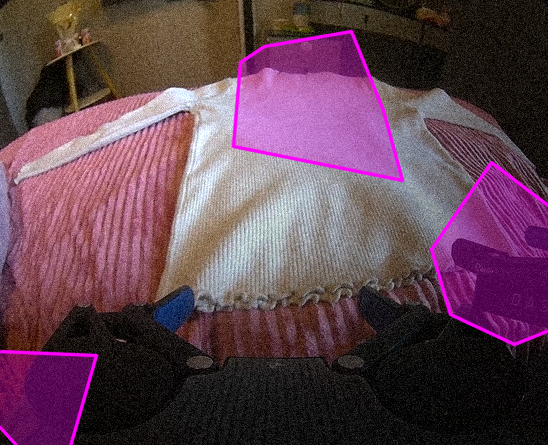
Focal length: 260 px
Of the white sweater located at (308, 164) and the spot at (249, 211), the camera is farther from the white sweater located at (308, 164).
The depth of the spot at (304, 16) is 119.1 centimetres.
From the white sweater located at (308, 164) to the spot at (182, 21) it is 175.4 centimetres.
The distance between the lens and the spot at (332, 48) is 111.8 centimetres.
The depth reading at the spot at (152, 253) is 22.9 centimetres.
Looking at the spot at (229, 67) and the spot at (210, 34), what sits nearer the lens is the spot at (210, 34).
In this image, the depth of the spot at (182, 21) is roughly 124.0 centimetres.
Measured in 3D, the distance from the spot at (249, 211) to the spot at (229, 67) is 174.4 centimetres.
